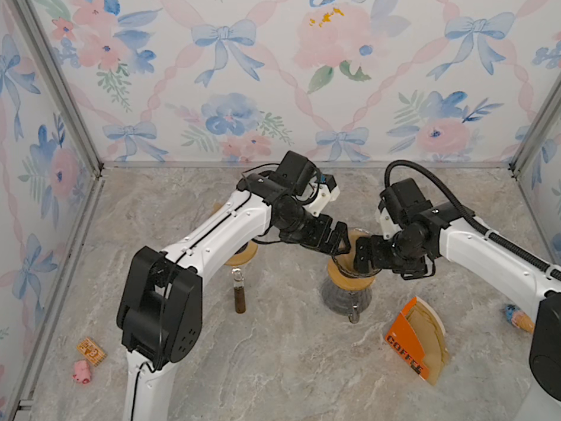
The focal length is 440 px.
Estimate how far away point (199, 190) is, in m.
1.19
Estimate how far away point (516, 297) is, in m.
0.55
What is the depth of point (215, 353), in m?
0.90
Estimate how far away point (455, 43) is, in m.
1.01
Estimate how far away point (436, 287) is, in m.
1.00
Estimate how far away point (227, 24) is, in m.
0.98
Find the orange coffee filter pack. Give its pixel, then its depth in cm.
(419, 337), 86.5 cm
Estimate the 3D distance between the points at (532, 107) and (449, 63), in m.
0.28
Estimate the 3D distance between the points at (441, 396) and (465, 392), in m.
0.05
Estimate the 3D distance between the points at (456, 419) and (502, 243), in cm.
42.2
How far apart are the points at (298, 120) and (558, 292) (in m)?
0.80
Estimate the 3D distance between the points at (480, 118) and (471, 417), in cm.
74.0
